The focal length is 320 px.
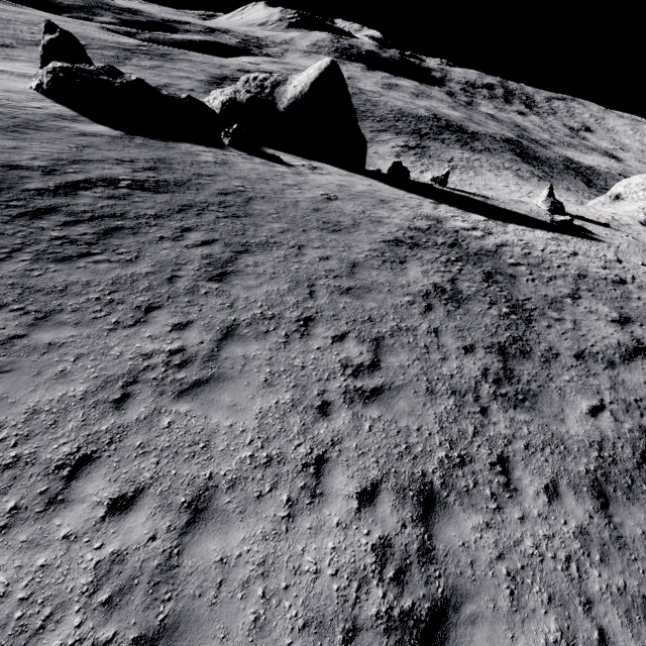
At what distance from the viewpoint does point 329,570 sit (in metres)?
5.04

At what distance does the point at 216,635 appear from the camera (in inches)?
168

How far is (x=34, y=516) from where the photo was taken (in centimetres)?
481

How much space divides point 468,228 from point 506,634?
17.4 meters

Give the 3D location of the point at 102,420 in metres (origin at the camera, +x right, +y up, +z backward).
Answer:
(-4.13, -1.83, -6.05)

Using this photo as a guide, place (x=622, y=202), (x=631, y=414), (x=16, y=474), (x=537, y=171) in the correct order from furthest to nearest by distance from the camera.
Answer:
1. (x=537, y=171)
2. (x=622, y=202)
3. (x=631, y=414)
4. (x=16, y=474)

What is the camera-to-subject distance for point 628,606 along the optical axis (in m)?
5.51

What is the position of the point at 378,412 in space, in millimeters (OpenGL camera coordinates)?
(1271, -2063, -7461)

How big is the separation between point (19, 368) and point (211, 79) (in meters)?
64.3

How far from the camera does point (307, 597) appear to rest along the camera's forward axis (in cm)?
475

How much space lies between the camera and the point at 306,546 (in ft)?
17.1

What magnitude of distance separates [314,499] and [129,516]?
2962 mm

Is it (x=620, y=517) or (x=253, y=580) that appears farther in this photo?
(x=620, y=517)

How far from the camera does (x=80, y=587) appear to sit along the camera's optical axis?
4348 millimetres

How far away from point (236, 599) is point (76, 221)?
1137 centimetres

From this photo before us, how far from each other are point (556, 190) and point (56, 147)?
60.7 metres

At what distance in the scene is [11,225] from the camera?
9.53 metres

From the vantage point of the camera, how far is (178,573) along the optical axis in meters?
4.66

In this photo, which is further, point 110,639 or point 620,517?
point 620,517

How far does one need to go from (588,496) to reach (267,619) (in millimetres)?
6931

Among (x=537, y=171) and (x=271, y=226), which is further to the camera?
(x=537, y=171)

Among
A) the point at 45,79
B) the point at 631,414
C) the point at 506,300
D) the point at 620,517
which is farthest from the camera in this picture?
the point at 45,79

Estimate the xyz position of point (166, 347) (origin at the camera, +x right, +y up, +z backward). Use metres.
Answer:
(-3.69, -0.58, -7.59)
